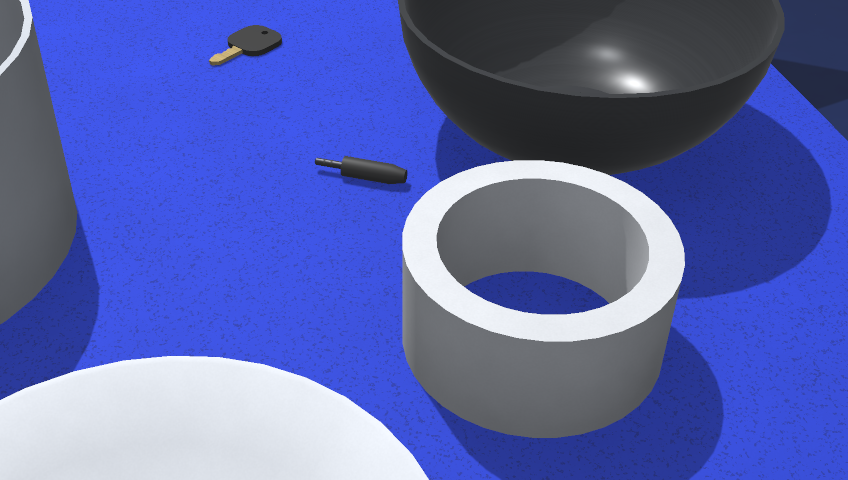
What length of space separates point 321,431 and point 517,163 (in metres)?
0.134

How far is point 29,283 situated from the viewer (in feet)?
1.311

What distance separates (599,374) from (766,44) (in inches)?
7.94

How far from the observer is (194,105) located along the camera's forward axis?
517mm

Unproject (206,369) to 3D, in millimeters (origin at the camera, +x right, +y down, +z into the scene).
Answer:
(-75, 45, 346)

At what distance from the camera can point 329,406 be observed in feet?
1.096

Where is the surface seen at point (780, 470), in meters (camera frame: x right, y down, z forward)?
(0.122, 0.079, 0.343)

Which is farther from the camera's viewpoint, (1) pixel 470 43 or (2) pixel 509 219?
(1) pixel 470 43

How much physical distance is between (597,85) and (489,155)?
0.272ft

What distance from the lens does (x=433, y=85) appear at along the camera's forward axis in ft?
1.435

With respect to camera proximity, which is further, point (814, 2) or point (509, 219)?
point (814, 2)

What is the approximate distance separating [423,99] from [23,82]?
8.37 inches

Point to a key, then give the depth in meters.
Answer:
(249, 43), 0.561 meters

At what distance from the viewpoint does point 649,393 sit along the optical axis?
1.210 feet

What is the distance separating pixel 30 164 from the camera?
384 mm

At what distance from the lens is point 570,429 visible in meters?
0.351

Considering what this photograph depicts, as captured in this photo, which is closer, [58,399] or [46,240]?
[58,399]

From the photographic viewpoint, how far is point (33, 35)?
0.386m
